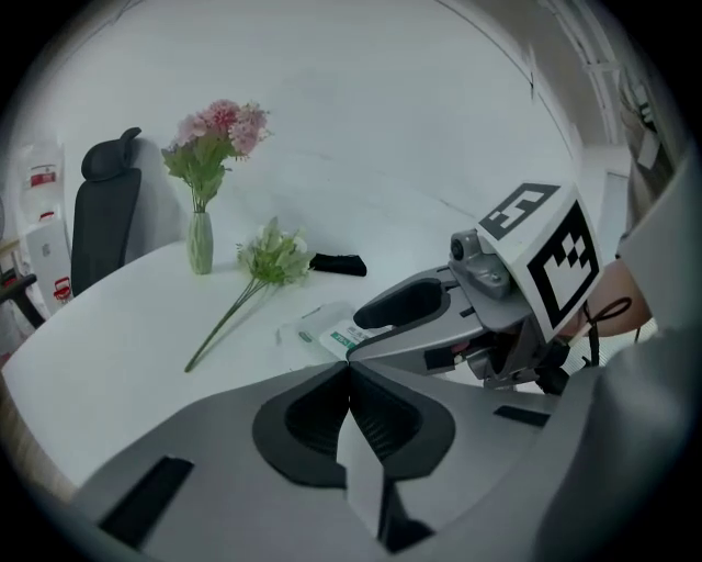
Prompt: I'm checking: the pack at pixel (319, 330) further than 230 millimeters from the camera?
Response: no

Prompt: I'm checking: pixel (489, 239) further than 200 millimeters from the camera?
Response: no

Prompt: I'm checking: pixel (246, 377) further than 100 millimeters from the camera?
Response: yes

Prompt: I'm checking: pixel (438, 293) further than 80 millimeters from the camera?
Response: yes

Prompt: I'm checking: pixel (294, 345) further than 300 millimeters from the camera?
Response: no

